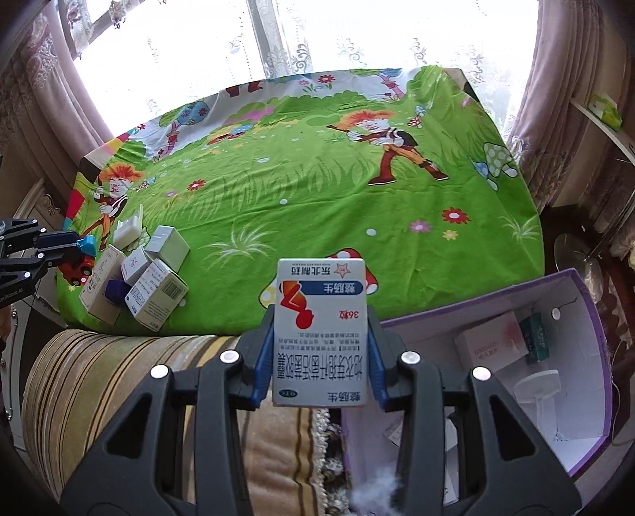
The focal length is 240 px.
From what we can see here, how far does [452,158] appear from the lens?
1.023 ft

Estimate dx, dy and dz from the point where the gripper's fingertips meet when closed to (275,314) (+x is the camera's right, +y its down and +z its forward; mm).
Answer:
(-21, -7, -29)

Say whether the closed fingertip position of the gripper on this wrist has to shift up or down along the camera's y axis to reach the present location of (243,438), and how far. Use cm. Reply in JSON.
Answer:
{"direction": "down", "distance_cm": 8.0}

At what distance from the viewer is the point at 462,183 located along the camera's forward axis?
284 millimetres

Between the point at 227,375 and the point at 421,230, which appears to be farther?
the point at 421,230

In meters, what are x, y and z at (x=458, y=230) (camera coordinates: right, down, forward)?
(0.153, -0.018, 0.244)

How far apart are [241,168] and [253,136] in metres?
0.119

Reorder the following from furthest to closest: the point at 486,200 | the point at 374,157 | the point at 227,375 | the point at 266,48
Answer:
the point at 266,48
the point at 374,157
the point at 486,200
the point at 227,375

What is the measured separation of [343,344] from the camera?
94 mm

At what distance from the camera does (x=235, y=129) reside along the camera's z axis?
50.0 centimetres

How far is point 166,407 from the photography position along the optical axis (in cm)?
4.9

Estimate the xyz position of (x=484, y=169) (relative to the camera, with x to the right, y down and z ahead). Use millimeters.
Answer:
(237, -112, 286)

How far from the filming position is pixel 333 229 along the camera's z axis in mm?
269

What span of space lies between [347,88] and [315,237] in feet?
1.507

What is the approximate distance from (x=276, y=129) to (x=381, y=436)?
53.9cm

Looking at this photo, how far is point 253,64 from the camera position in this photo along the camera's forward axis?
56.7 centimetres

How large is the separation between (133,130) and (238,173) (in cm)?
49.9

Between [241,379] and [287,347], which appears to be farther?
[287,347]

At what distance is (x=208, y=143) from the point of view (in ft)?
1.577

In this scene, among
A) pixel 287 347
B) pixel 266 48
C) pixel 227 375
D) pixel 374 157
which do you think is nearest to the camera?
pixel 227 375

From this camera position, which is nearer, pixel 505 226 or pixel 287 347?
pixel 287 347

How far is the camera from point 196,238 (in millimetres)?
296

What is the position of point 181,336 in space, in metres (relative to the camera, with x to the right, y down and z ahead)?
(-0.143, 0.093, 0.208)

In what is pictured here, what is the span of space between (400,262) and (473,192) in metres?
0.152

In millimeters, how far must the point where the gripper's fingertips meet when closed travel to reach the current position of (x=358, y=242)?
138

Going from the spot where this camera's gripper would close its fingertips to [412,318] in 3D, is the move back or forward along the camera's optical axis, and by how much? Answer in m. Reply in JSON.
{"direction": "forward", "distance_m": 0.062}

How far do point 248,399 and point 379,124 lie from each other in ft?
1.530
